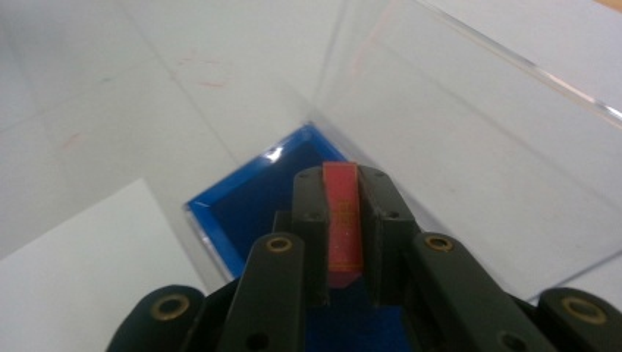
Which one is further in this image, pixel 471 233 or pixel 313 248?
pixel 471 233

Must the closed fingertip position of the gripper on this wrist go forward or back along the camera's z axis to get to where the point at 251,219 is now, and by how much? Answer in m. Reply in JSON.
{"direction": "forward", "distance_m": 0.049}

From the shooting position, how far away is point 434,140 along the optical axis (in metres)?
0.196

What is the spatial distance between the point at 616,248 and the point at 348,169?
0.155m

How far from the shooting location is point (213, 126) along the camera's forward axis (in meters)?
0.212

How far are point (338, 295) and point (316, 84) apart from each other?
0.474ft

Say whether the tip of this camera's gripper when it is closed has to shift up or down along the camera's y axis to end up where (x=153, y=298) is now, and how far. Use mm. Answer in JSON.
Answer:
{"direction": "down", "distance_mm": 17}

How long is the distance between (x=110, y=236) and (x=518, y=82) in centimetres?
27.3

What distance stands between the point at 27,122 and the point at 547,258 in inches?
13.19

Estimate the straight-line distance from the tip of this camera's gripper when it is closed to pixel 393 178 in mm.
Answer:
82

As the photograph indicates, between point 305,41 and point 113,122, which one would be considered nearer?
point 113,122

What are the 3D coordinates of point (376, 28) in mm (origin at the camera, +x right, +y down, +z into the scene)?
(52, -116, 251)

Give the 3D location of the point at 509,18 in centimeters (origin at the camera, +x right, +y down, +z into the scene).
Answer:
(15.9, -12.5, 25.2)

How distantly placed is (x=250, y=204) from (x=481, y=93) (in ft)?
0.552

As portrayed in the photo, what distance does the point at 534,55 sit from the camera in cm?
22.8

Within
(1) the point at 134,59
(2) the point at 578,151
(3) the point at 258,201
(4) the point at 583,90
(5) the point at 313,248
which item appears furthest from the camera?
(1) the point at 134,59

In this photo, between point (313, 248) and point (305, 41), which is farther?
point (305, 41)

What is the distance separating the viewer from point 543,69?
0.722 feet

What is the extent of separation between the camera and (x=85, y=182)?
0.645 ft

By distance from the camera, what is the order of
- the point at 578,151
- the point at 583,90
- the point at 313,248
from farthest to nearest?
the point at 583,90
the point at 578,151
the point at 313,248

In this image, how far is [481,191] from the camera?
178mm

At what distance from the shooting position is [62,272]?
169 mm

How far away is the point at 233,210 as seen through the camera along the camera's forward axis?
0.538ft

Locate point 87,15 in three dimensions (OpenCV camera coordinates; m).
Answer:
(-0.198, -0.142, 0.281)

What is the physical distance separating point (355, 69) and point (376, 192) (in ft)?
0.539

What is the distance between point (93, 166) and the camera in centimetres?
20.2

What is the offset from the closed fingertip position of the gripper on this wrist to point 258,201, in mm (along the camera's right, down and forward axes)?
(-36, 7, 53)
